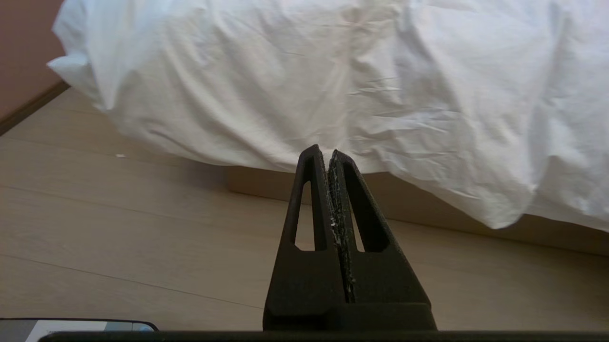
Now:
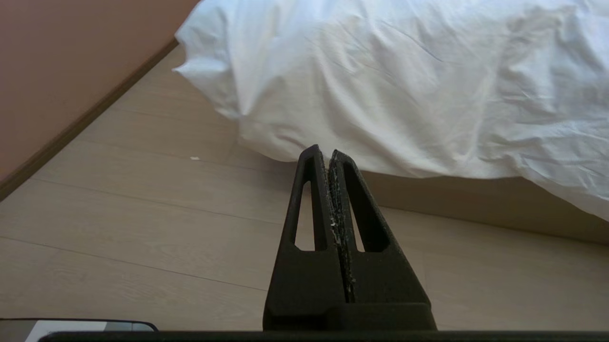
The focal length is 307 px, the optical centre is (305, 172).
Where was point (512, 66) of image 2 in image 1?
[359, 57]
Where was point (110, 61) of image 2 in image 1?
[46, 59]
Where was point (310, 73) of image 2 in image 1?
[163, 67]
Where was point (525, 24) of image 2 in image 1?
[362, 15]
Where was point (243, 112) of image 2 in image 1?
[108, 106]
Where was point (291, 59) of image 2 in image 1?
[143, 52]
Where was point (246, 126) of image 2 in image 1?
[118, 120]
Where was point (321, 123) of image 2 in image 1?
[185, 117]
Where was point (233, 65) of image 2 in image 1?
[91, 59]
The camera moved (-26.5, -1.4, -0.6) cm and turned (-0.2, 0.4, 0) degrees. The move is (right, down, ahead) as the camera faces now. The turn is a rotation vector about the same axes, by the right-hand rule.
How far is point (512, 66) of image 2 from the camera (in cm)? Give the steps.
Same point in image 1: (359, 57)
Lens distortion: small
Corrected for the turn = (359, 57) rotated by (0.2, -0.4, 0) degrees = (357, 56)
Parallax in x = 357 − 512 = -155 px
Pixels from centre = 357 − 305 = 52 px
Depth = (focal length × move right − pixels from centre × move ahead) / parallax = (307 × (-26.5) − 52 × (-0.6)) / (-155) = (-8135.5 − (-31.2)) / (-155) = -8104.3 / (-155) = 52.3 cm
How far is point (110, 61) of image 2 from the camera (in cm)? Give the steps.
Same point in image 1: (46, 59)
Lens distortion: small
Corrected for the turn = (46, 59) rotated by (0.2, -0.4, 0) degrees = (42, 57)
Parallax in x = 42 − 110 = -68 px
Pixels from centre = 42 − 305 = -263 px
Depth = (focal length × move right − pixels from centre × move ahead) / parallax = (307 × (-26.5) − (-263) × (-0.6)) / (-68) = (-8135.5 − 157.8) / (-68) = -8293.3 / (-68) = 122.0 cm
